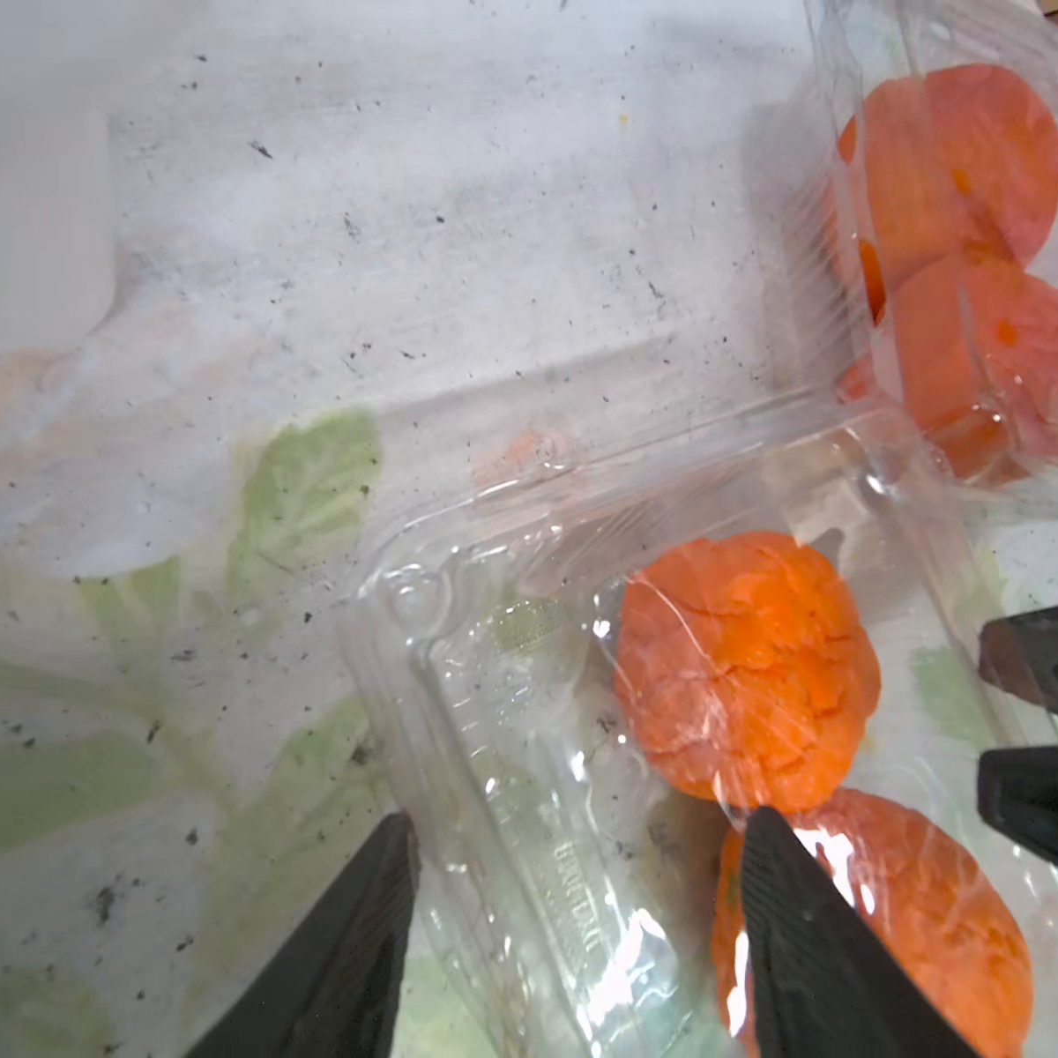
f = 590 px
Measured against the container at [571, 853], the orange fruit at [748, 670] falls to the right in the image.
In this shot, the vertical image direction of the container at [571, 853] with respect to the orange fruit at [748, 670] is down.
